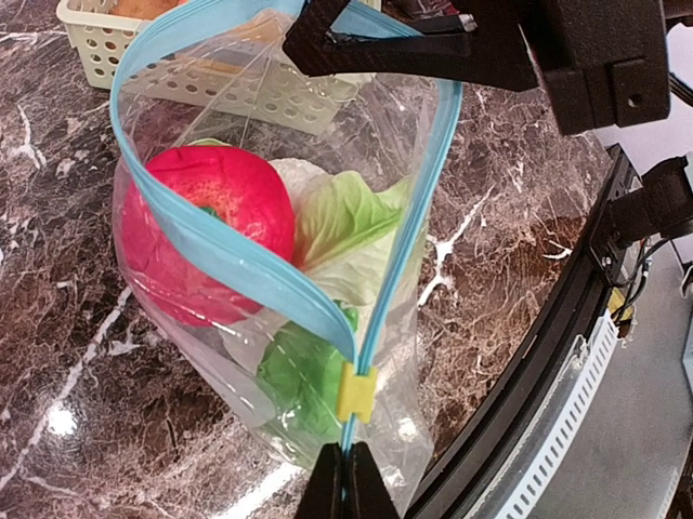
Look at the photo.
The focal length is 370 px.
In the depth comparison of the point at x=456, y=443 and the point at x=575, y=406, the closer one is the point at x=456, y=443.
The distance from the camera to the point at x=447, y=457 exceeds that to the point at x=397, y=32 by 5.5 inches.
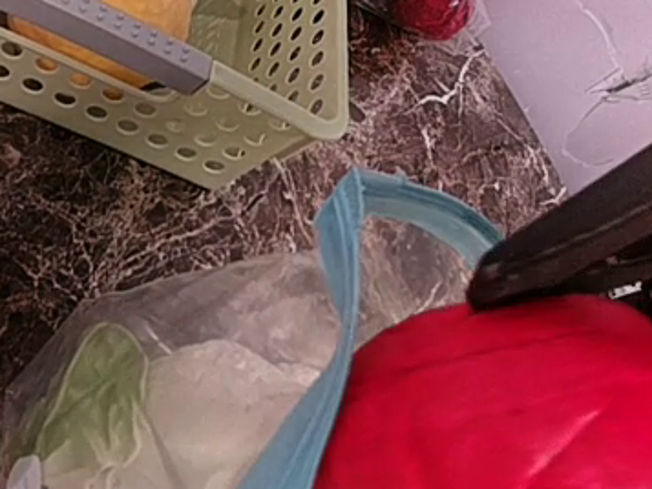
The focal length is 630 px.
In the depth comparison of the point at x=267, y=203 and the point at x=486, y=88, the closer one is the point at x=267, y=203.
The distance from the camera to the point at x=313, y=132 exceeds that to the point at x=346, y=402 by 5.9 inches.
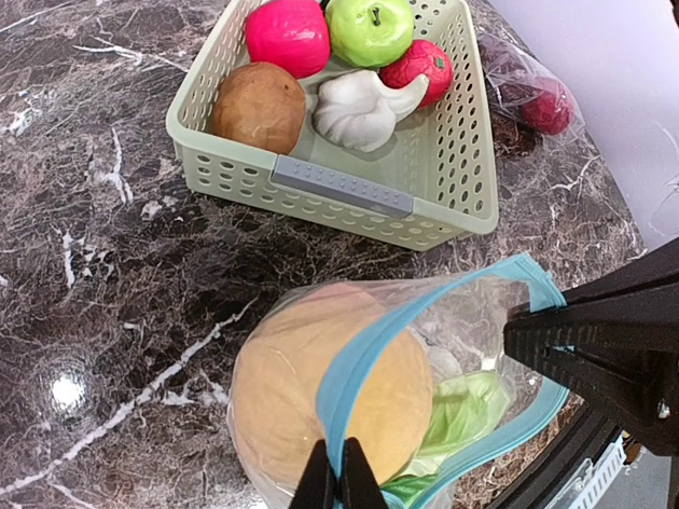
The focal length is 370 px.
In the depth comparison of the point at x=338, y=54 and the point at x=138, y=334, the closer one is the point at x=138, y=334.
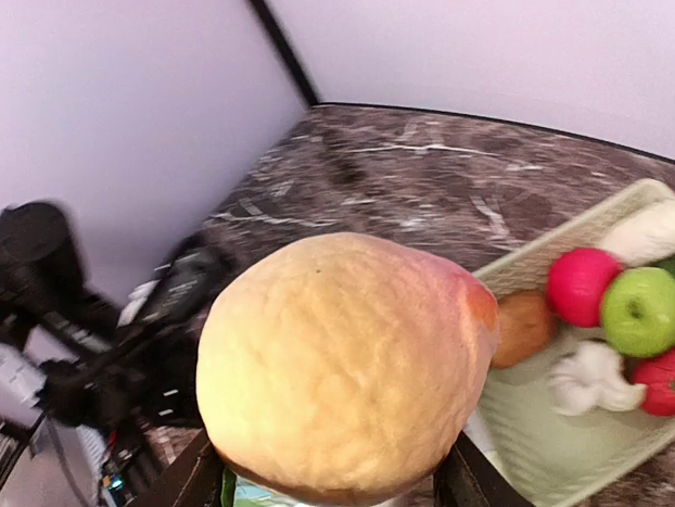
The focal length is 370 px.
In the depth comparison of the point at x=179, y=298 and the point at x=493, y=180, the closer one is the point at x=179, y=298.
